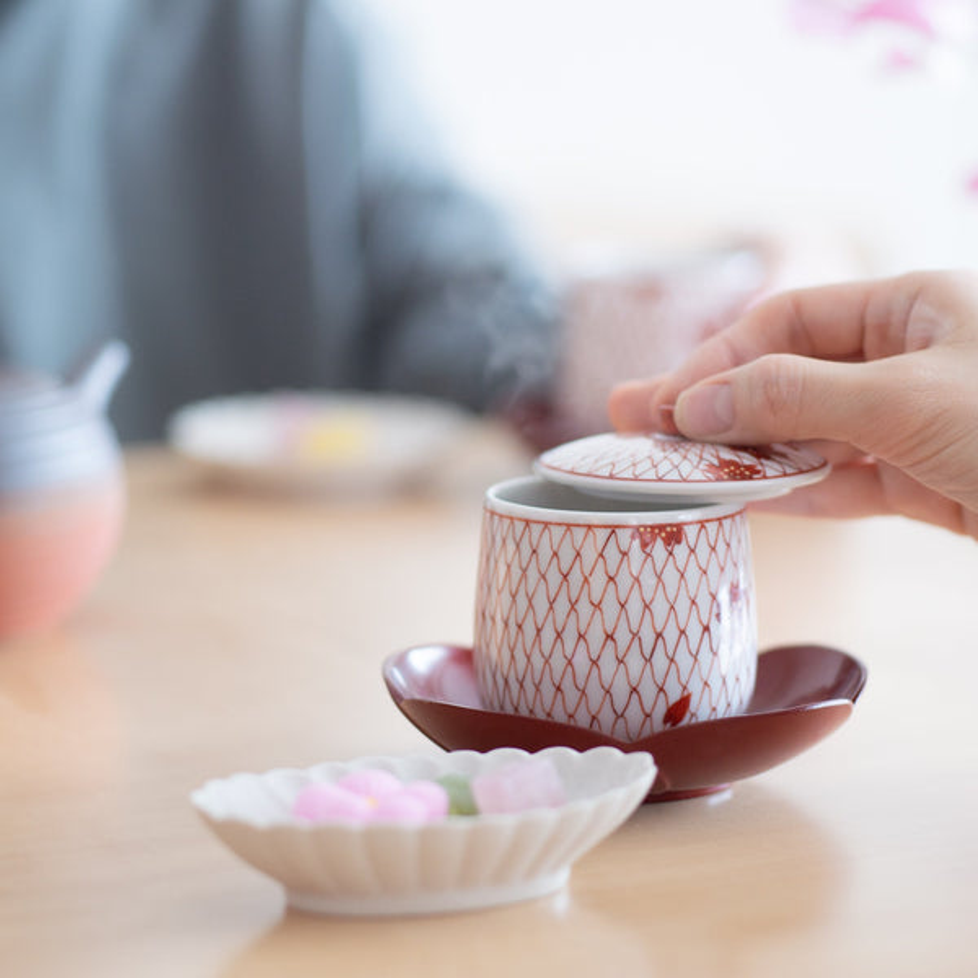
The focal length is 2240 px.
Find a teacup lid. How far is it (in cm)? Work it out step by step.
Location: (678, 466)
Edge pixels: (538, 463), (828, 470)
Span in the image = sqrt((828 - 538)^2 + (470 - 463)^2) = 290 px
Real span ≈ 8.2 cm
Depth = focal length * real span / span in the image = 2240 * 8.2 / 290 = 63.3 cm
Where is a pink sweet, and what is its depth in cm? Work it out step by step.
Location: (372, 799)
Edge pixels: (295, 799), (447, 799)
Span in the image = 447 - 295 = 152 px
Real span ≈ 3.8 cm
Depth = focal length * real span / span in the image = 2240 * 3.8 / 152 = 56.0 cm
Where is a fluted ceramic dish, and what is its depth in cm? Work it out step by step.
Location: (426, 848)
Edge pixels: (230, 848), (634, 809)
Span in the image = sqrt((634 - 230)^2 + (848 - 809)^2) = 406 px
Real span ≈ 10.2 cm
Depth = focal length * real span / span in the image = 2240 * 10.2 / 406 = 56.3 cm
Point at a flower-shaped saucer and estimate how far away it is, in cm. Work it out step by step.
Location: (677, 750)
Edge pixels: (400, 708), (843, 721)
Span in the image = sqrt((843 - 400)^2 + (721 - 708)^2) = 443 px
Real span ≈ 12.5 cm
Depth = focal length * real span / span in the image = 2240 * 12.5 / 443 = 63.2 cm
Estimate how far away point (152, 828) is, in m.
0.639
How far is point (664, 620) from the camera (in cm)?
62.7
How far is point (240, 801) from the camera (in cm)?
58.0
